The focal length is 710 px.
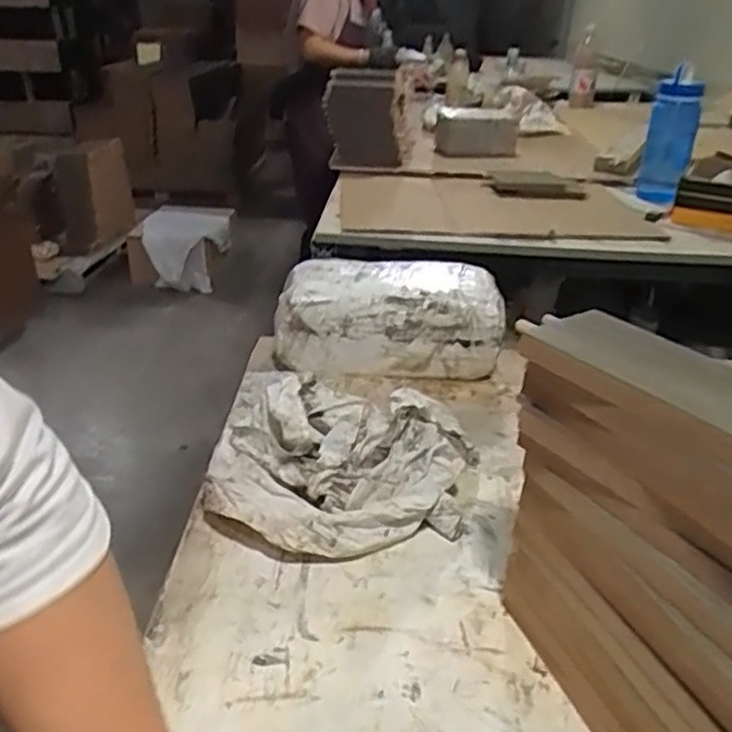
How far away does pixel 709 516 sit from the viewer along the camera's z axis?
1.075 feet

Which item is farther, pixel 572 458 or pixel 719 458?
pixel 572 458

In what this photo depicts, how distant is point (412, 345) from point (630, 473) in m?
0.46

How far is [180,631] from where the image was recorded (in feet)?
1.57

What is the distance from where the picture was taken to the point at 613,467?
1.229ft

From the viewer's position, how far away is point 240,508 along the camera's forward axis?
1.782 feet

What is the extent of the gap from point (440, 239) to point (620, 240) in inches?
13.95

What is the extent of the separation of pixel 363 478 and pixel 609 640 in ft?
0.75

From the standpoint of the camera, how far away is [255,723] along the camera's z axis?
419 mm

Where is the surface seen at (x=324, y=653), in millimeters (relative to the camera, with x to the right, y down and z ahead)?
(-28, 189, 468)

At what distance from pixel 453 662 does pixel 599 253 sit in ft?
3.68

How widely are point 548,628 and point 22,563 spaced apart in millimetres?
321

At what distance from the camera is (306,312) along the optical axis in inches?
31.44

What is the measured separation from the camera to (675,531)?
0.35 m

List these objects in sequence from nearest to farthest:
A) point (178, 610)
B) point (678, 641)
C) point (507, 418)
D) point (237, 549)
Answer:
point (678, 641) → point (178, 610) → point (237, 549) → point (507, 418)

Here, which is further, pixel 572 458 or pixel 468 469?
pixel 468 469

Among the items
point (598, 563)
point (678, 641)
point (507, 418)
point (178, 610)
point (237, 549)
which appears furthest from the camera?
point (507, 418)

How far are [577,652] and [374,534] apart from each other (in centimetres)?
17.5

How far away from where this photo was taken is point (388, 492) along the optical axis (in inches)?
22.15

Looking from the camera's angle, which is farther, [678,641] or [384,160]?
[384,160]

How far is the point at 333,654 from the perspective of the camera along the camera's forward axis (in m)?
0.47

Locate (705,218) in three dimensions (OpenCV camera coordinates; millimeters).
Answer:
(700, -305, 1465)

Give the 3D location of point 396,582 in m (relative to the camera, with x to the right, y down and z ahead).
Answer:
(0.023, 0.160, 0.526)
